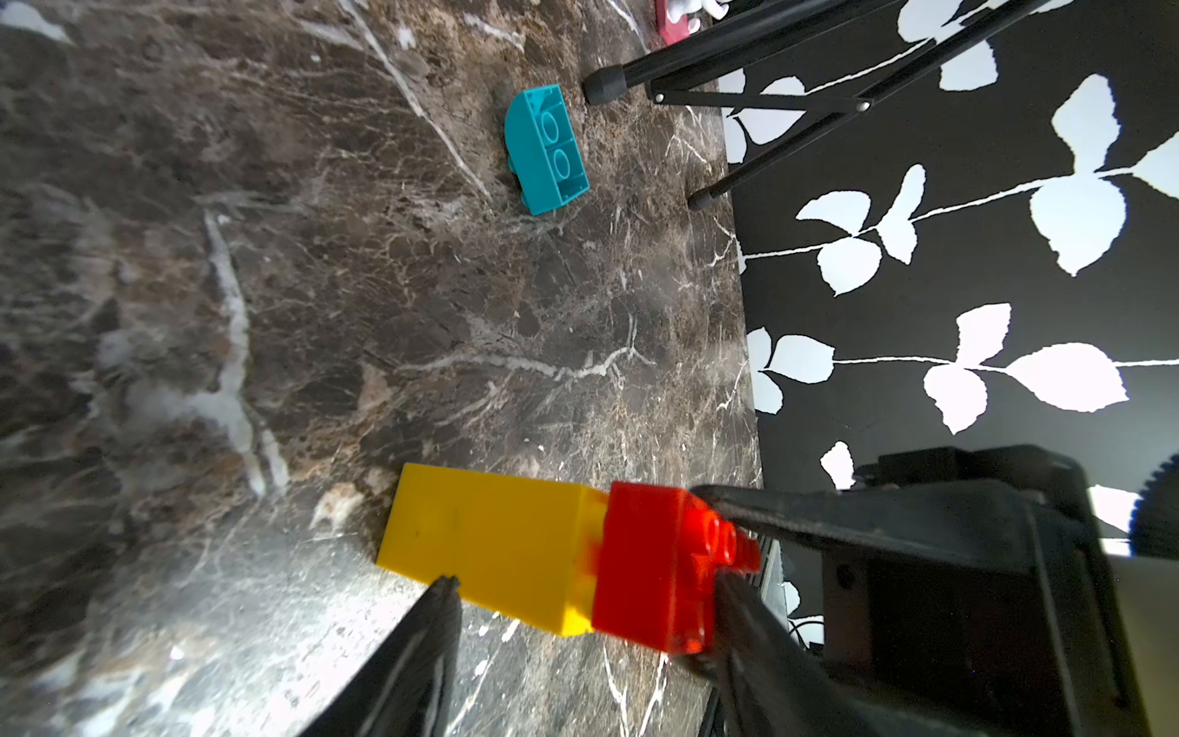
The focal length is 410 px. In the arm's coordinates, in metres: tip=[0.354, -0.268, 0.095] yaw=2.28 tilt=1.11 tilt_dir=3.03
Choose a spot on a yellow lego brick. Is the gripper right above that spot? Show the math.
Yellow lego brick: at (509, 533)
Going straight down, the gripper lands at: (579, 591)
Error right in the picture ≈ 0.001 m
Error up in the picture ≈ 0.009 m
Picture right, in the arm's axes = (cos(yaw), sin(yaw)) = (cos(2.28), sin(2.28)) = (-0.651, 0.759)
Picture up, in the arm's axes = (-sin(yaw), cos(yaw)) = (-0.759, -0.651)
Move = error right × picture right + error up × picture up = 0.001 × (-0.651, 0.759) + 0.009 × (-0.759, -0.651) = (-0.007, -0.005) m
Goal = tip + move = (0.354, -0.268) + (-0.007, -0.005) = (0.347, -0.273) m
Distance to move = √((-0.007)² + (-0.005)²) = 0.009 m
Lined up (within 0.02 m)? 0.009 < 0.02, so yes
